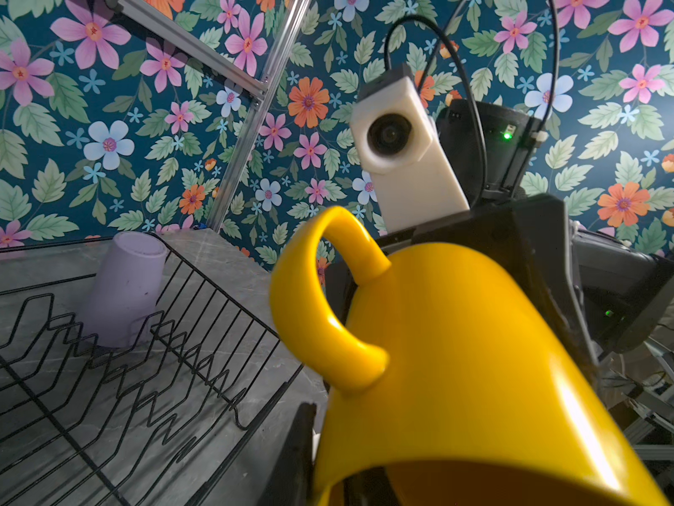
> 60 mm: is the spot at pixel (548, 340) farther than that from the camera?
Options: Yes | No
Yes
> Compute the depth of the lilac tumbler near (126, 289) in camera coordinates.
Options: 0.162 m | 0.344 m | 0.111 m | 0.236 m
0.344 m
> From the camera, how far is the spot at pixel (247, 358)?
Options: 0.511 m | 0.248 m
0.511 m
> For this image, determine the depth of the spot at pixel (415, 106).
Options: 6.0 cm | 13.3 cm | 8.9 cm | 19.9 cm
13.3 cm
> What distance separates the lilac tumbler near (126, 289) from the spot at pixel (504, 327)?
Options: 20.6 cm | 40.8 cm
40.8 cm
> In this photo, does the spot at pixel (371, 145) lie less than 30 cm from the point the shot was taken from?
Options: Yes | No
Yes
